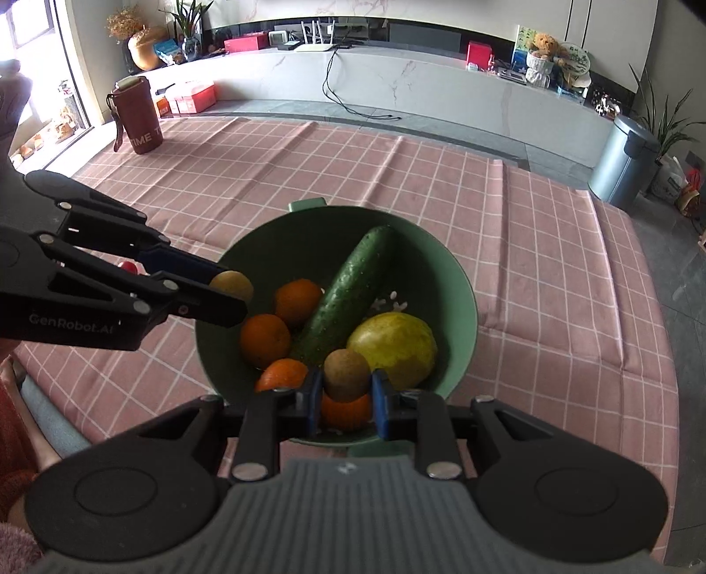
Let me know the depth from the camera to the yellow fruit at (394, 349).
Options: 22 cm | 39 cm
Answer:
22 cm
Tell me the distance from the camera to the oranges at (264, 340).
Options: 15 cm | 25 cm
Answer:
25 cm
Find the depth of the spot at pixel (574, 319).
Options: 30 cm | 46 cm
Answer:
30 cm
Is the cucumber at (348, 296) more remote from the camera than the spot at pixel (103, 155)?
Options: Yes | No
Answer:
No
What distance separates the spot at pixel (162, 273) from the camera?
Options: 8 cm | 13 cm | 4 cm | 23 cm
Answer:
13 cm
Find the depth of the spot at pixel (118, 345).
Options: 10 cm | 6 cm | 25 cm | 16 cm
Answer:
10 cm
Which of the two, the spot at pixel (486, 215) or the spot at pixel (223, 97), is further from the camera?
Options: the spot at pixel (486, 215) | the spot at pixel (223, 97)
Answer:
the spot at pixel (223, 97)
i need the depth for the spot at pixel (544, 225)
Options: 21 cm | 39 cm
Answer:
39 cm
